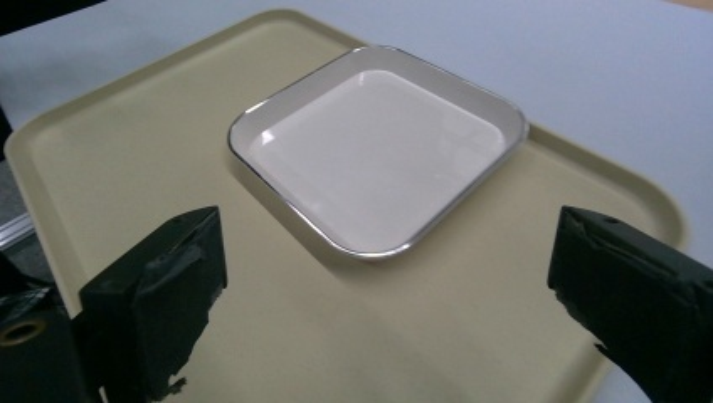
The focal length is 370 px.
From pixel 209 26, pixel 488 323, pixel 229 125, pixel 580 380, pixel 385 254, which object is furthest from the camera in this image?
pixel 209 26

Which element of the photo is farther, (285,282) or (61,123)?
(61,123)

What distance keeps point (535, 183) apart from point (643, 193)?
0.054 m

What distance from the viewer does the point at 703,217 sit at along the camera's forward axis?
196mm

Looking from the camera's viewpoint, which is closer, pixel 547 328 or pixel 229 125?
pixel 547 328

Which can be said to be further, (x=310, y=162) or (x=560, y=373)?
(x=310, y=162)

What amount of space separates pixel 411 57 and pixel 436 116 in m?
0.057

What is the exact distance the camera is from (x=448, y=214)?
0.210 metres

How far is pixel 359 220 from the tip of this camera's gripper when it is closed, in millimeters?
102

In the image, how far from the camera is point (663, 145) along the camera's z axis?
23.0cm

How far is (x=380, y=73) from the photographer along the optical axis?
29.7 cm

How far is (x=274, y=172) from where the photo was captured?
0.801 feet

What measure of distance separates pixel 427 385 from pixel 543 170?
144 millimetres

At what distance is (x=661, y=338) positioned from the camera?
0.211ft

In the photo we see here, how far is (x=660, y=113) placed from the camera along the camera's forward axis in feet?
0.812

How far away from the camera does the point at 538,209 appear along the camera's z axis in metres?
0.206

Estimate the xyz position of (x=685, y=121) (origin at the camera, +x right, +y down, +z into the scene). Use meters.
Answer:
(0.218, -0.053, 0.241)

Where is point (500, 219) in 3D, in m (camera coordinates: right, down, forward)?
(0.081, 0.010, 0.204)

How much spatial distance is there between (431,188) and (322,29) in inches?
8.16

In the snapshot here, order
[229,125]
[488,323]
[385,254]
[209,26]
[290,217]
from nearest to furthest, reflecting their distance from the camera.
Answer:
[488,323] < [385,254] < [290,217] < [229,125] < [209,26]

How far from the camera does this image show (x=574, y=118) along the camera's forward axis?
0.251 m

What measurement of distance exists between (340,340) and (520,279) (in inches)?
3.70

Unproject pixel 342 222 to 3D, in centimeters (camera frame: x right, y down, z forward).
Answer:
(-0.8, 1.3, 21.4)

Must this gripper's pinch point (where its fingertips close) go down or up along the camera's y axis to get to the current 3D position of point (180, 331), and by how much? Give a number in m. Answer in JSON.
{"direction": "down", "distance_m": 0.019}

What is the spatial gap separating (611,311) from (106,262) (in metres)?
0.243

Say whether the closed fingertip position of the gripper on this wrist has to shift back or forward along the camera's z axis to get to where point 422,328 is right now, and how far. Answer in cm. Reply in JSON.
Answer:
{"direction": "forward", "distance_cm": 6.0}

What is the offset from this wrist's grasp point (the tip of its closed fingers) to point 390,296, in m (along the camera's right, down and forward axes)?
(0.009, 0.041, 0.072)
